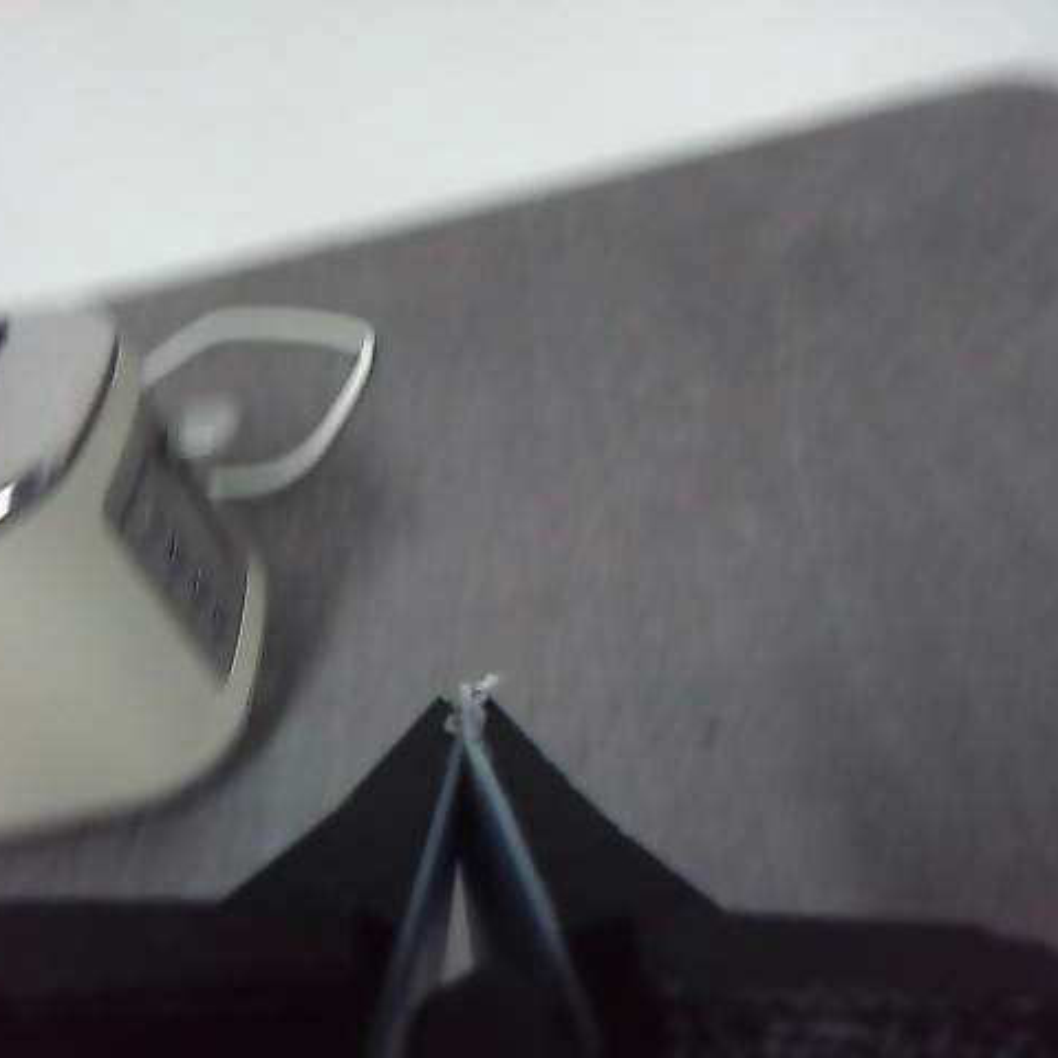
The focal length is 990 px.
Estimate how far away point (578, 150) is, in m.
0.759
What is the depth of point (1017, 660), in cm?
39.5
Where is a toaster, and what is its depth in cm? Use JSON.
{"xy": [14, 594], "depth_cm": 32.7}
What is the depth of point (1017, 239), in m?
0.579
